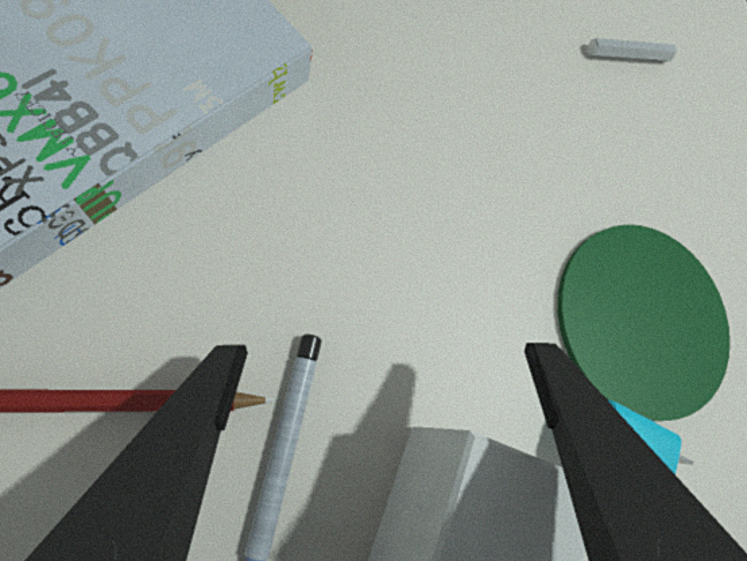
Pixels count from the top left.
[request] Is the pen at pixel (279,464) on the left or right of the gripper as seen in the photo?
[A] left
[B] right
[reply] [A] left
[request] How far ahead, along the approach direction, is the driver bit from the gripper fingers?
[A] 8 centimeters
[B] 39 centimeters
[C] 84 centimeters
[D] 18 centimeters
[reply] [D] 18 centimeters
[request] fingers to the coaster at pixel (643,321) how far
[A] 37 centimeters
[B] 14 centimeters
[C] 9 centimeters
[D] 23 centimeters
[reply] [B] 14 centimeters
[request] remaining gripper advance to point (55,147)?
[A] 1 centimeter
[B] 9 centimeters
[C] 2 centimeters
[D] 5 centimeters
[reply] [D] 5 centimeters
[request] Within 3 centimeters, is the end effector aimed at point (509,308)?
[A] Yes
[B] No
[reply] [B] No
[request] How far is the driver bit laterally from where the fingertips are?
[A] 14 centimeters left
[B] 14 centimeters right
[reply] [B] 14 centimeters right
